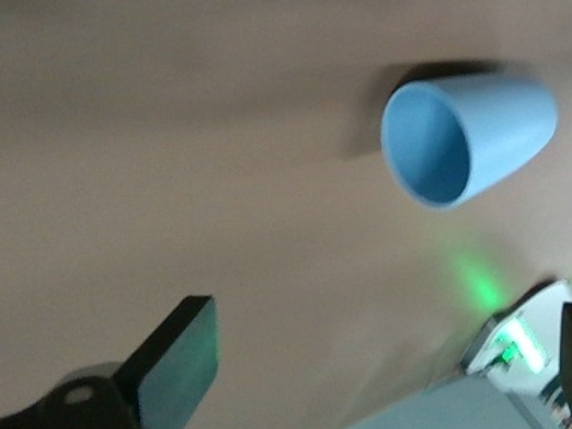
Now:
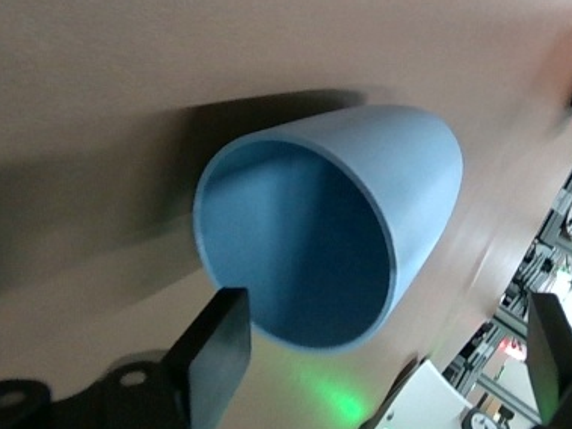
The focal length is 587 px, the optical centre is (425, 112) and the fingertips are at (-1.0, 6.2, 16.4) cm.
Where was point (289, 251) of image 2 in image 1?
[432, 150]
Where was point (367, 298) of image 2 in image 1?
[458, 185]
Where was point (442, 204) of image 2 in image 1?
[528, 146]
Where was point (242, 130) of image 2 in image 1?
[412, 78]
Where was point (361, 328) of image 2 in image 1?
[451, 198]
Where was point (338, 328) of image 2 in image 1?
[443, 195]
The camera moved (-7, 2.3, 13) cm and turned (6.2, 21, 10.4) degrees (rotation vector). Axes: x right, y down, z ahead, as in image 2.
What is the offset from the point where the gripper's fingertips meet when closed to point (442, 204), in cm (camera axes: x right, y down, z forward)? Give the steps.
Same point in image 1: (528, 146)
Lens distortion: small
Without the rotation = (528, 146) rotated by (-6.2, -21, -10.4) degrees = (322, 211)
Shift in x = 322 - 442 = -120 px
Pixels from centre = 322 - 425 = -103 px
Depth = (focal length * move right - pixels from centre * move ahead) / shift = (587 * (-7) - (-103) * 13) / (-120) = (-4109 - (-1339)) / (-120) = -2770 / (-120) = 23.1 cm
Right of the camera = (x - centre x) * depth / focal length = (442 - 425) * 23.1 / 587 = 0.7 cm
Down from the camera = (y - centre y) * depth / focal length = (204 - 112) * 23.1 / 587 = 3.6 cm
Offset = (right, down, depth) - fingertips = (0.7, 3.6, 23.1) - (-1.0, 6.2, 16.4) = (1.7, -2.6, 6.7) cm
Would closing now pinch that exact spot? no
